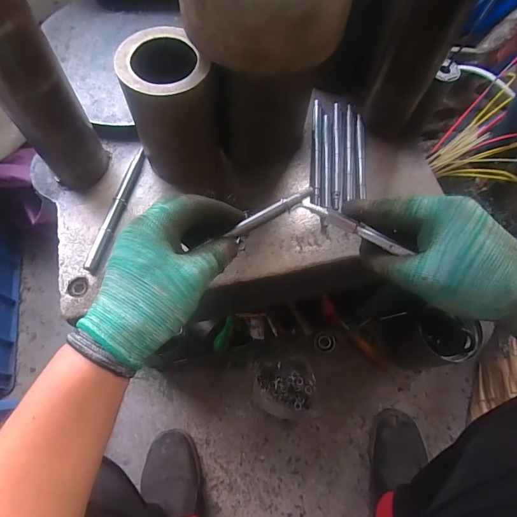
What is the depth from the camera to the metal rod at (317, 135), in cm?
45.6
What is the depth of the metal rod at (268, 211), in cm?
30.4
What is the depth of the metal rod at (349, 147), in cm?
45.0
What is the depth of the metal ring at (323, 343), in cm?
79.7
